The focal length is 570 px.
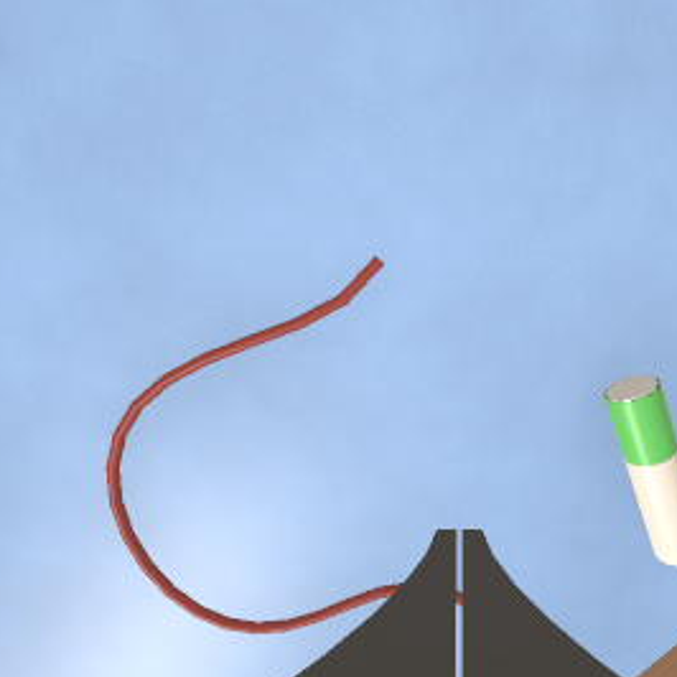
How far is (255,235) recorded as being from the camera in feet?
0.482

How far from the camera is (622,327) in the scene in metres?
0.134

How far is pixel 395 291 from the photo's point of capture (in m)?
0.144

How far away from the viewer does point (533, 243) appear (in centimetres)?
13.3

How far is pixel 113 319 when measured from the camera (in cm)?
16.1

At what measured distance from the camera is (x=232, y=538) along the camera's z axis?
173 millimetres

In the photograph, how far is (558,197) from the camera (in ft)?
0.423

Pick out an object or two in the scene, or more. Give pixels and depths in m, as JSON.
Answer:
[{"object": "battery", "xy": [657, 469], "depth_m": 0.129}]

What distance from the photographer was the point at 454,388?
14.8cm
